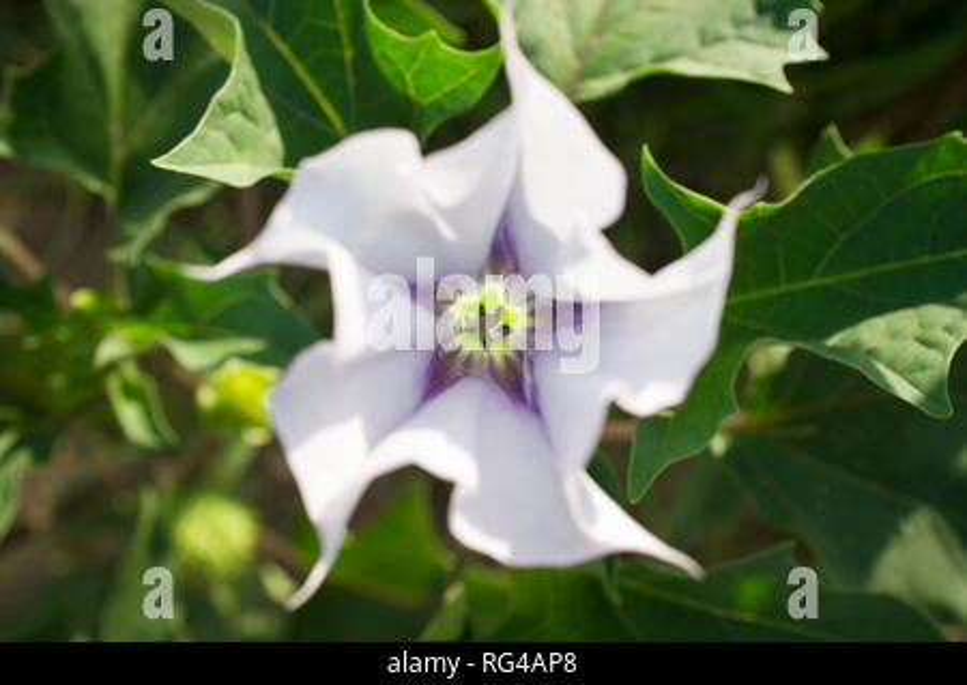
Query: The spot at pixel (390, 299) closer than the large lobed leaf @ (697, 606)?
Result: Yes
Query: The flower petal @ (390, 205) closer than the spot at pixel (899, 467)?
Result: Yes
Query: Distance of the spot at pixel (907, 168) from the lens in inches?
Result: 9.1
